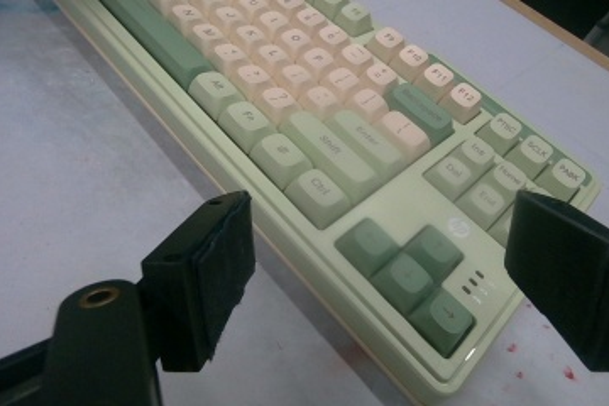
Input: How broad is the Ctrl key at (313, 192)? Answer in mm. Roughly is fine. Tell me briefly.
Output: 22 mm wide.
Input: If I'm looking through this camera, how far away is the Ctrl key at (313, 192)? Answer in mm. Roughly is fine. Tell me briefly.
Output: About 146 mm.
